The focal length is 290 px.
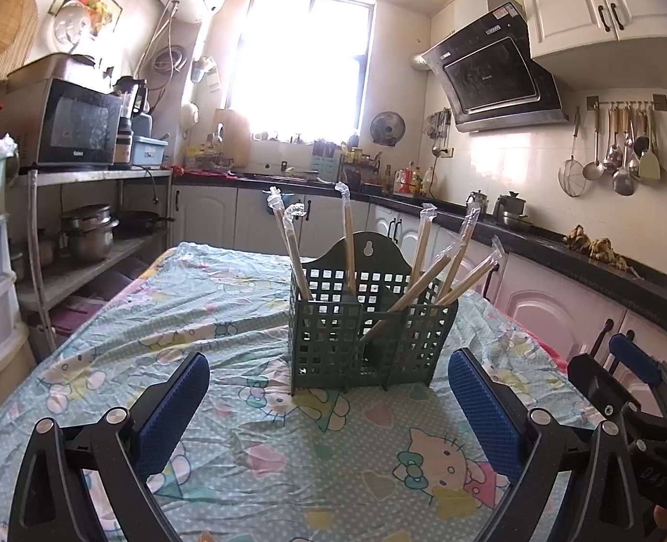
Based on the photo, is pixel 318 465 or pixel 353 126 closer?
pixel 318 465

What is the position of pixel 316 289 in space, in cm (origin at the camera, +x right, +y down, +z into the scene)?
(-2.0, 2.1, 33.3)

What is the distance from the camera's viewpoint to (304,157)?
2.165 m

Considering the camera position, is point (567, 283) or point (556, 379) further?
point (567, 283)

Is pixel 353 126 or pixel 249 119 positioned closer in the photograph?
pixel 249 119

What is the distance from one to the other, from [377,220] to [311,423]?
5.027 ft

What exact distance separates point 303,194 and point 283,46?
1.480 meters

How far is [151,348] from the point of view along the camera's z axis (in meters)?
0.299

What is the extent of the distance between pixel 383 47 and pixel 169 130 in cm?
188.2

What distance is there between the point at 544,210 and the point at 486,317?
0.920m

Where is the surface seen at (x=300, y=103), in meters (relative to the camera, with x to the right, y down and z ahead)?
(-0.259, -1.356, 2.104)

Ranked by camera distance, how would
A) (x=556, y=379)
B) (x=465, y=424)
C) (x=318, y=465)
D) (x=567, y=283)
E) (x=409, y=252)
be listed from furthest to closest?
1. (x=409, y=252)
2. (x=567, y=283)
3. (x=556, y=379)
4. (x=465, y=424)
5. (x=318, y=465)

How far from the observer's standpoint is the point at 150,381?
24.9 centimetres

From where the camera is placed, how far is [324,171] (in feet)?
7.217

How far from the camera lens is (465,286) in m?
0.289

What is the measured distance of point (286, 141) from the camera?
6.971 ft

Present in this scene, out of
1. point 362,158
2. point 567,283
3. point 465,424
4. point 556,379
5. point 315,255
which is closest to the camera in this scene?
point 465,424

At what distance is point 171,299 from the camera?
431 mm

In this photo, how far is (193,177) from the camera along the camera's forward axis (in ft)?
5.067

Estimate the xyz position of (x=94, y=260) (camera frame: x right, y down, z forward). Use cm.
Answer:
(-90.1, -4.6, 84.4)

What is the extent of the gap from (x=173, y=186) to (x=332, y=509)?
1.801m

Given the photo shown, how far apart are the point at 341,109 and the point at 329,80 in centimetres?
28.3

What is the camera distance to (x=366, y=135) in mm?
2191
